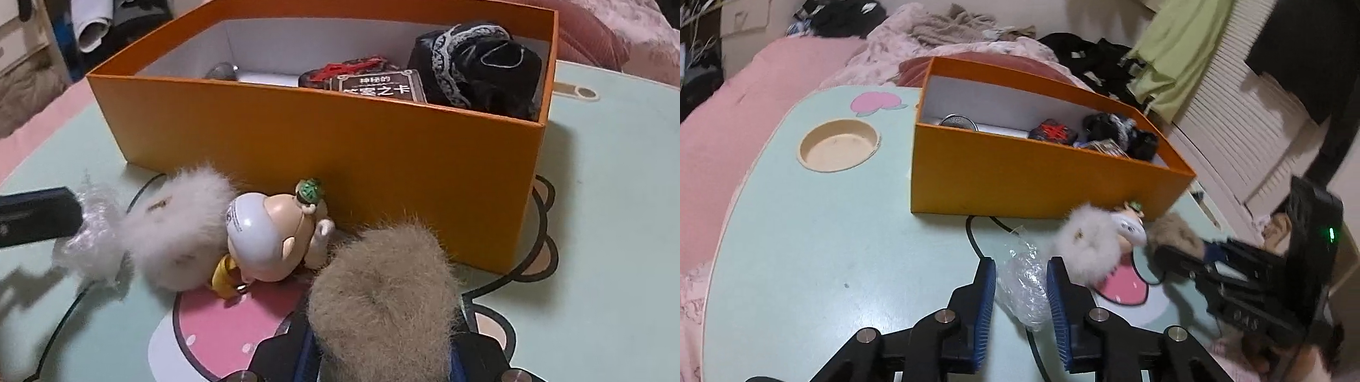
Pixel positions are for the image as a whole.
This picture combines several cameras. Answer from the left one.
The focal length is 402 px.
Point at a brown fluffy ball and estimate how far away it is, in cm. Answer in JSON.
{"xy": [384, 319], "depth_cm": 9.3}
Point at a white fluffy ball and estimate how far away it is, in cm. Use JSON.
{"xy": [179, 230], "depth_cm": 13.5}
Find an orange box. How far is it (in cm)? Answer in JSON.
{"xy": [325, 142], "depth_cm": 13.2}
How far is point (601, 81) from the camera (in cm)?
25.1
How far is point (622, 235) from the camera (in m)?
0.151
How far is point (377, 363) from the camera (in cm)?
8.5
